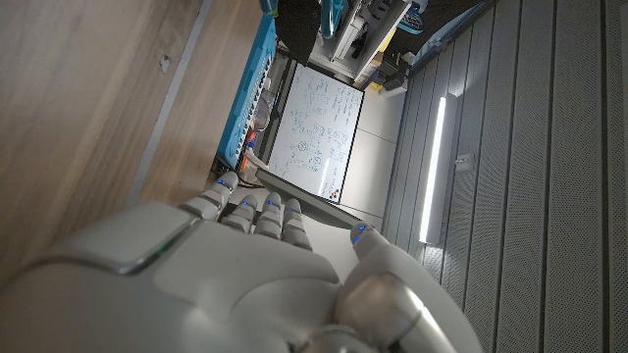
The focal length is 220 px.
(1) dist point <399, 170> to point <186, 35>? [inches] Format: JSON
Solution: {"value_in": 96.3}
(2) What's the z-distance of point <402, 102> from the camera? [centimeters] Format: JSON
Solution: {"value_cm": 269.0}
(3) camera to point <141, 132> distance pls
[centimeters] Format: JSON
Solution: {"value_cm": 20.9}
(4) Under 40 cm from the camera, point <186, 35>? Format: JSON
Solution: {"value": true}
